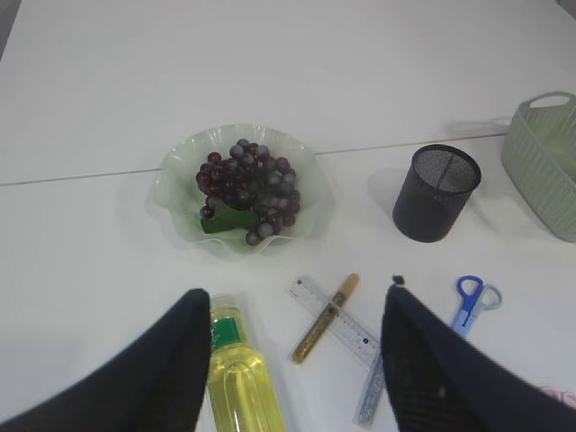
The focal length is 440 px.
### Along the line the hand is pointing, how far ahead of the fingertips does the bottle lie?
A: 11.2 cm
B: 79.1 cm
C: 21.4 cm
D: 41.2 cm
C: 21.4 cm

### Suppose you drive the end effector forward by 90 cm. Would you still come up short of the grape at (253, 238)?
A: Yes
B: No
B: No

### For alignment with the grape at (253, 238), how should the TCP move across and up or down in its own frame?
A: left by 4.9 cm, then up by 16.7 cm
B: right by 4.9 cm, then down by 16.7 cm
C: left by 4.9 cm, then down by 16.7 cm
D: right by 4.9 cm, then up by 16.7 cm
C: left by 4.9 cm, then down by 16.7 cm

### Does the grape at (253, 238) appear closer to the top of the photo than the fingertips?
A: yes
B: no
A: yes

